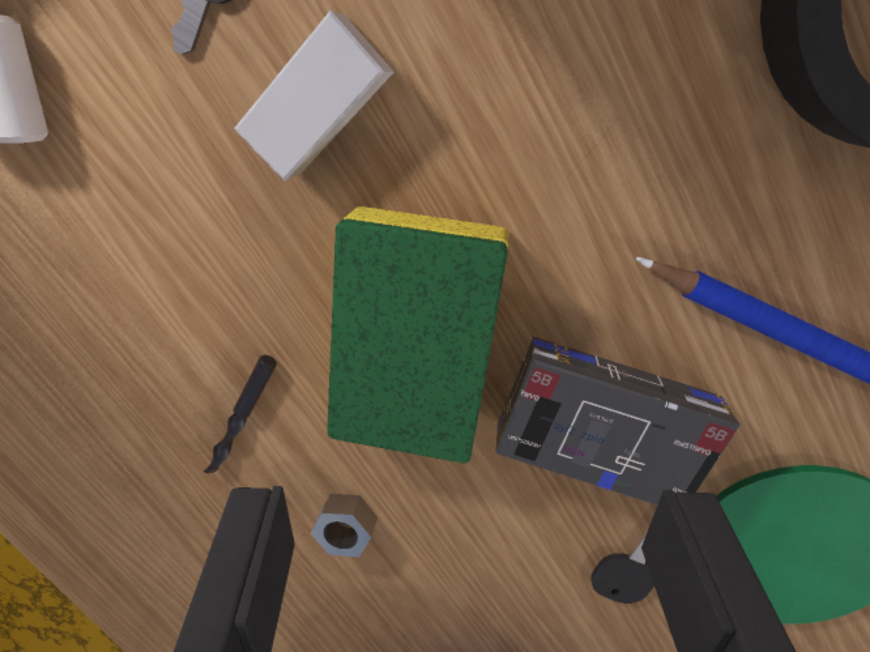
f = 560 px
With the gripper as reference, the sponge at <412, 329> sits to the left.
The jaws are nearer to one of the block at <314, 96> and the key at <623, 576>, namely the block.
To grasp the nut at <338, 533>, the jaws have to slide left.
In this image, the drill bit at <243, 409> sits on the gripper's left.
